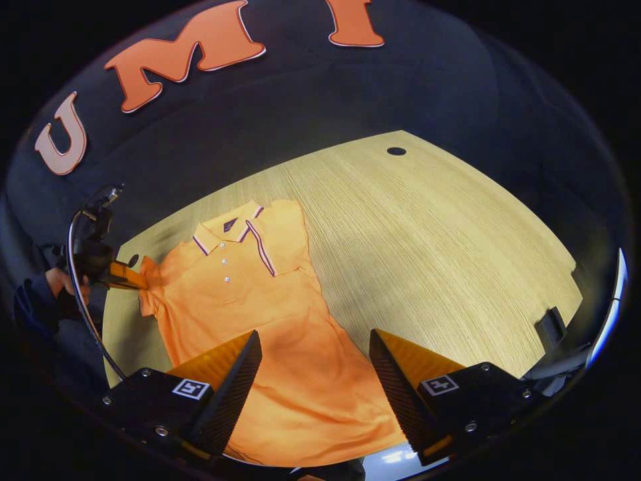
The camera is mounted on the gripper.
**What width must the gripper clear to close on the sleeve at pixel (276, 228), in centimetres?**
9.2

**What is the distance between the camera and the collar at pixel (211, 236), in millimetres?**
428

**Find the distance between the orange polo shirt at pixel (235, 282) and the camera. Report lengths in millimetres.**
334

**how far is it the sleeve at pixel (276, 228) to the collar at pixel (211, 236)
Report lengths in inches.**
6.1

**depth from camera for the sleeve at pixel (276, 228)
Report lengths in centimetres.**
39.4

